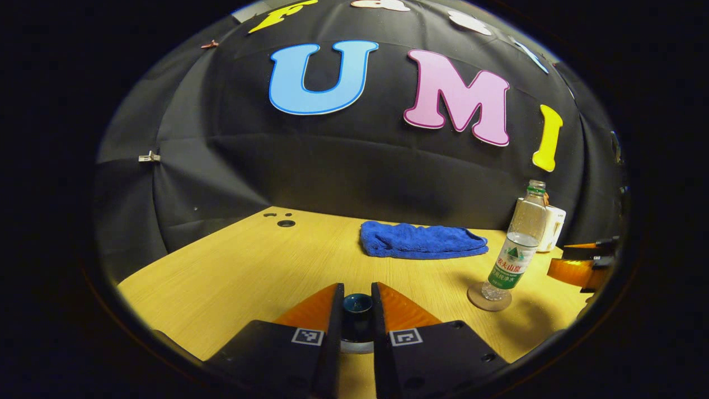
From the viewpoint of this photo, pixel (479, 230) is 51.6 cm away.
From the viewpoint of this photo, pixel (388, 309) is 9.4 cm away.
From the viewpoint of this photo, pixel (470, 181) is 46.0 cm away.
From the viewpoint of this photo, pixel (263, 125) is 45.9 cm away.
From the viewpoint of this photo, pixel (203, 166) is 48.2 cm away.
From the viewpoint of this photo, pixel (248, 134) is 47.3 cm away.
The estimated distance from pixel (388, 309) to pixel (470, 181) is 51.6 cm.
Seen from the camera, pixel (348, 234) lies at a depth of 47.4 cm.
